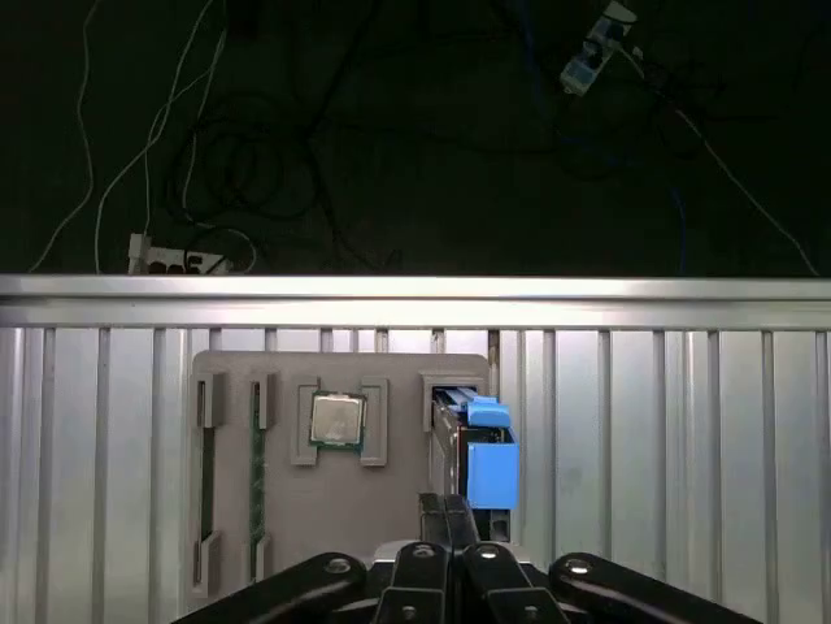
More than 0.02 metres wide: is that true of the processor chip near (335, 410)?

Yes.

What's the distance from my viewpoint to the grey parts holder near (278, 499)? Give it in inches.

13.9 inches, roughly.

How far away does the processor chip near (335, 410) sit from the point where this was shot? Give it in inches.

Depth: 13.6 inches.

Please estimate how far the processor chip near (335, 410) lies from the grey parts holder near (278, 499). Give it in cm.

I get 7.7 centimetres.

